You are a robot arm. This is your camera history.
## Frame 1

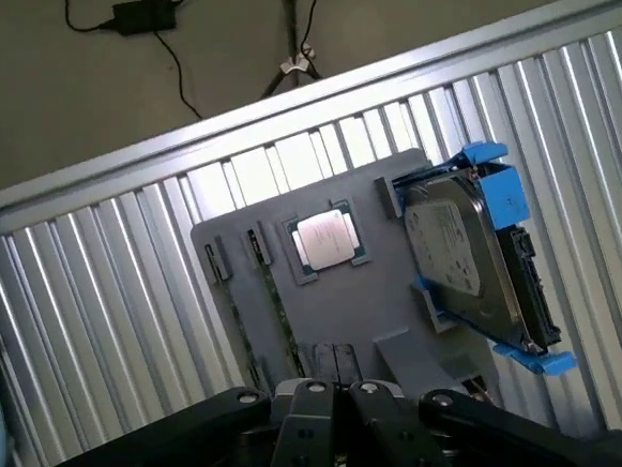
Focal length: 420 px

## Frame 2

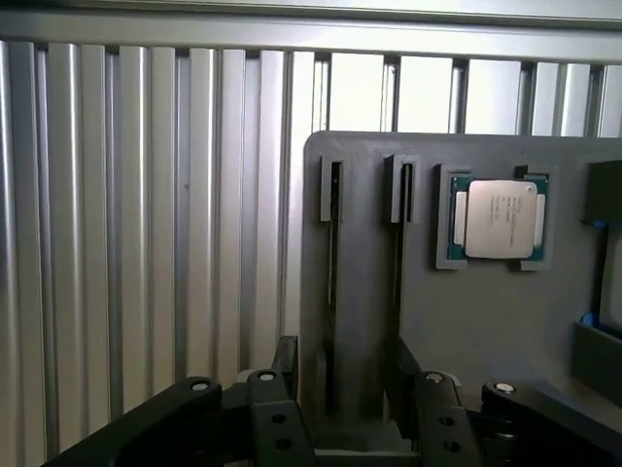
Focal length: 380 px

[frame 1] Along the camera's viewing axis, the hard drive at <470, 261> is 24.0 centimetres out.
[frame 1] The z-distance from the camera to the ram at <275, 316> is 35.6 centimetres.
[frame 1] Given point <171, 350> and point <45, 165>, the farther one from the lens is point <45, 165>.
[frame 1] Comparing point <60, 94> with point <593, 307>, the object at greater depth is point <60, 94>.
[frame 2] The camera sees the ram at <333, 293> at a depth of 22.2 centimetres.
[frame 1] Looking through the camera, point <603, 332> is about 37.3 centimetres away.
